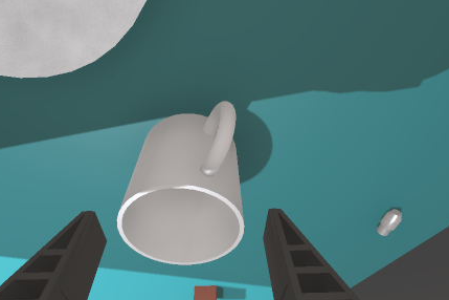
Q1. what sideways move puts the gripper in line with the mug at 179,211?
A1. Left: 2.0 cm.

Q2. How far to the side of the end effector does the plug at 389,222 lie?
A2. Right: 20.1 cm.

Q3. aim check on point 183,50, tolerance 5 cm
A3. Yes.

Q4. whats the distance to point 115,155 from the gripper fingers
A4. 17.2 cm.

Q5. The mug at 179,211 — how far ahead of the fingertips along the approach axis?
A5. 9.6 cm.

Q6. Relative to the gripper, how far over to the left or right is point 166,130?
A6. Left: 2.4 cm.

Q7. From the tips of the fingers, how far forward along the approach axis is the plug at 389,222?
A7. 11.4 cm.

